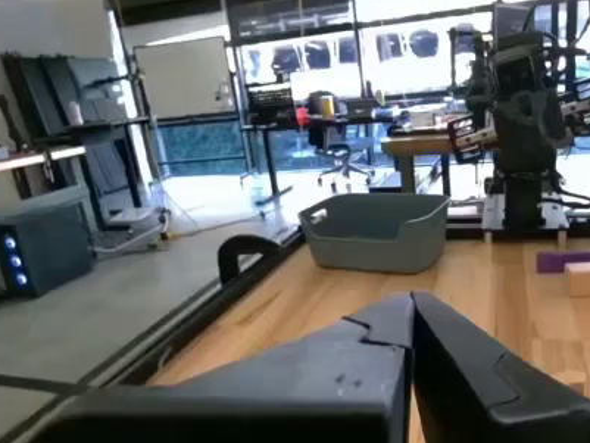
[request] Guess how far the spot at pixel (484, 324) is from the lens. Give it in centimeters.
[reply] about 47.2 cm
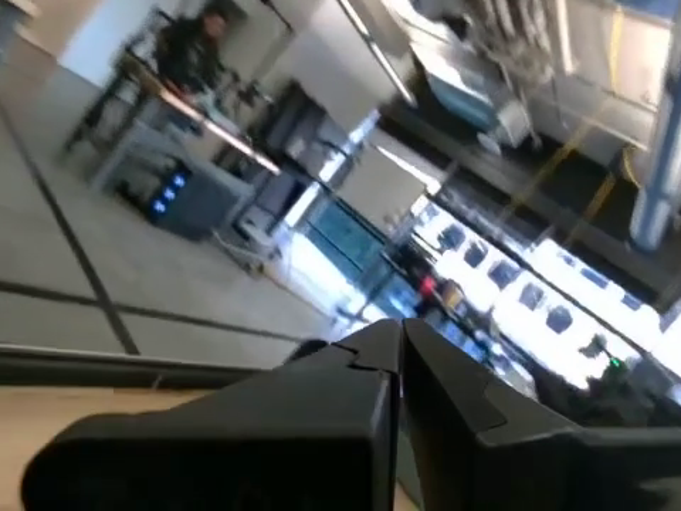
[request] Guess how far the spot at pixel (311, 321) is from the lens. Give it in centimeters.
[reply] about 390.7 cm
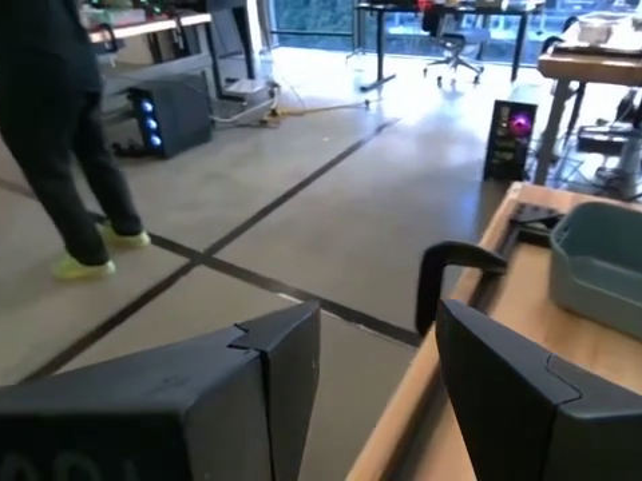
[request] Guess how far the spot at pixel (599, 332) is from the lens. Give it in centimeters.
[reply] about 44.8 cm
